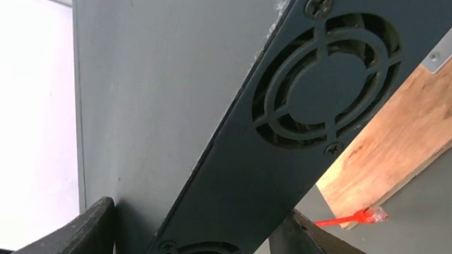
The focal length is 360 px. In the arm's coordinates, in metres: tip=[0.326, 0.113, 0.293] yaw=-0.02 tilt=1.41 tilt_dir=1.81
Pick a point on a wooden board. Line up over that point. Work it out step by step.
Wooden board: pixel (433, 109)
Spot straight below the gripper: (195, 204)
Gap right in the image ≈ -0.007 m (measured parallel to the ground, though from here the point appears right of the landing spot)
Gap up in the image ≈ 0.131 m
Image right, in the arm's axes = (cos(yaw), sin(yaw)) = (cos(-0.02), sin(-0.02)) = (1.000, -0.020)
Image up, in the arm's axes = (-sin(yaw), cos(yaw)) = (0.020, 1.000)
Move = gap right × image right + gap up × image up = -0.007 × (1.000, -0.020) + 0.131 × (0.020, 1.000) = (-0.004, 0.131) m
Target = tip + move = (0.326, 0.113) + (-0.004, 0.131) = (0.322, 0.244) m
Length of the move = √((-0.004)² + 0.131²) = 0.131 m
Lined up to begin with (within 0.02 m)? 0.131 ≥ 0.02, so no
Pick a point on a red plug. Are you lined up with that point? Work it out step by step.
Red plug: pixel (370, 214)
Spot straight below the gripper: (195, 204)
Gap right in the image ≈ -0.094 m (measured parallel to the ground, though from here the point appears right of the landing spot)
Gap up in the image ≈ 0.049 m (measured parallel to the ground, though from here the point appears below the landing spot)
Image right, in the arm's axes = (cos(yaw), sin(yaw)) = (cos(-0.02), sin(-0.02)) = (1.000, -0.020)
Image up, in the arm's axes = (-sin(yaw), cos(yaw)) = (0.020, 1.000)
Move = gap right × image right + gap up × image up = -0.094 × (1.000, -0.020) + 0.049 × (0.020, 1.000) = (-0.093, 0.051) m
Target = tip + move = (0.326, 0.113) + (-0.093, 0.051) = (0.233, 0.164) m
Length of the move = √((-0.093)² + 0.051²) = 0.106 m
Lined up (within 0.02 m)? 0.106 ≥ 0.02, so no
